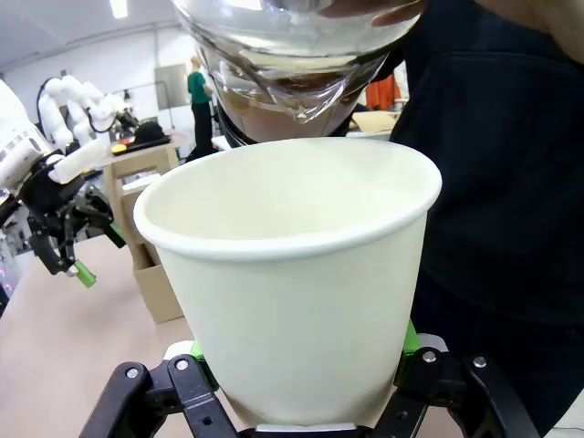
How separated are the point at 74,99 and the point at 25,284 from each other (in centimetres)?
166.4

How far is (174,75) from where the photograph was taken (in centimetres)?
530.6

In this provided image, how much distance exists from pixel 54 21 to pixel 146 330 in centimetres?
487.1

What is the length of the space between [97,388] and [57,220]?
22.1 cm

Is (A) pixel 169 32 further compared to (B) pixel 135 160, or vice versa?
(A) pixel 169 32

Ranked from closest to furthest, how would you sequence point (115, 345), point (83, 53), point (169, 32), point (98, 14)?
point (115, 345) → point (98, 14) → point (83, 53) → point (169, 32)

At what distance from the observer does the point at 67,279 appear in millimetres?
574

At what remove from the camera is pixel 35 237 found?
33.6 centimetres

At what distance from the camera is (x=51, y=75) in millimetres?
4334

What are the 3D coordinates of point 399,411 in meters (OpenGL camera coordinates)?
(0.029, -0.051, -0.078)

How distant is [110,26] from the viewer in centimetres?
414.0

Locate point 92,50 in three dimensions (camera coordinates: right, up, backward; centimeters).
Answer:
(-354.2, 310.5, -454.6)

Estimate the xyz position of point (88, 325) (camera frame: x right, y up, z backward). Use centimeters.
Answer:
(-32.4, -15.8, -44.1)

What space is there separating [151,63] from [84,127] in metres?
3.825

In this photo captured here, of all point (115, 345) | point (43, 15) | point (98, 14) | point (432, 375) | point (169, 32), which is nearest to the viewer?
point (432, 375)

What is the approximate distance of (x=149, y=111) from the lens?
537.4 centimetres

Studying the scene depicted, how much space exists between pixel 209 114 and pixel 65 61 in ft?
10.464

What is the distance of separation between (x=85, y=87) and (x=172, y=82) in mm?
4023

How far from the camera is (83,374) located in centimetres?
34.5

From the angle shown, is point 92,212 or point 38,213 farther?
point 92,212

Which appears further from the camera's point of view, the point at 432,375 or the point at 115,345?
the point at 115,345

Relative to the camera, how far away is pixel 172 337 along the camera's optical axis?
0.413 meters

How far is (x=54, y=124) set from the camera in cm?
158.7
